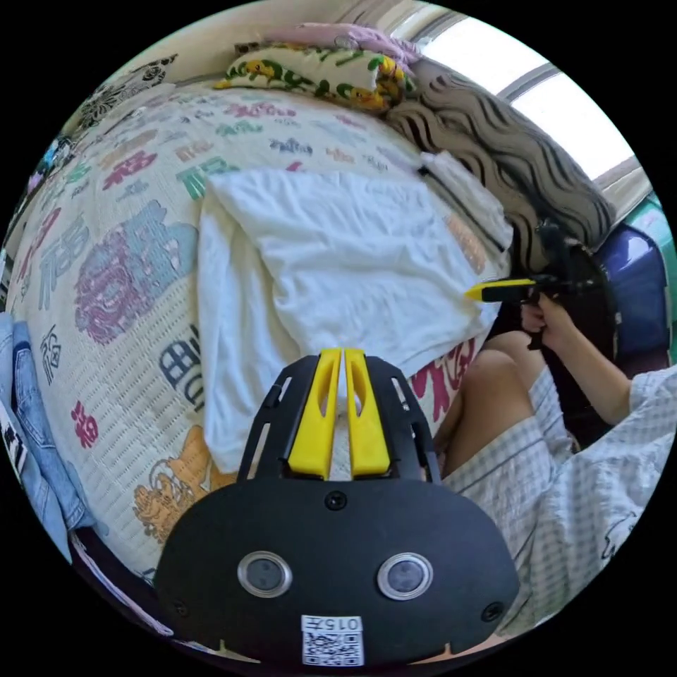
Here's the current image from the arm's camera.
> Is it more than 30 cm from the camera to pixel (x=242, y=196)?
No.
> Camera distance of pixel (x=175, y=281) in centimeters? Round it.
15 cm, roughly.
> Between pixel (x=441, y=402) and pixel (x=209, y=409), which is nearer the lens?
Should be pixel (x=209, y=409).
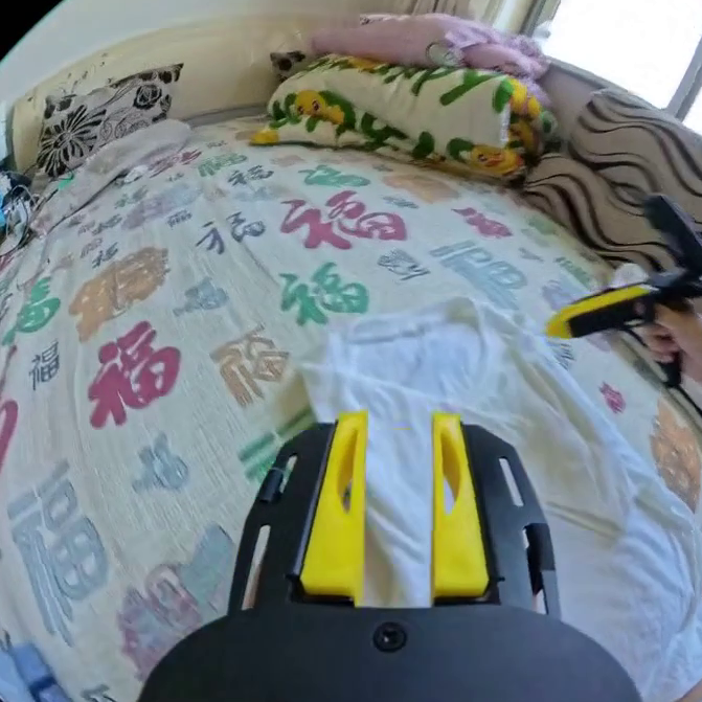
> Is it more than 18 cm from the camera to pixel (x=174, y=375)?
Yes.
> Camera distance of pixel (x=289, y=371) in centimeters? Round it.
29 cm, roughly.
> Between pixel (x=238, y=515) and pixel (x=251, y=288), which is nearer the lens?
Should be pixel (x=238, y=515).
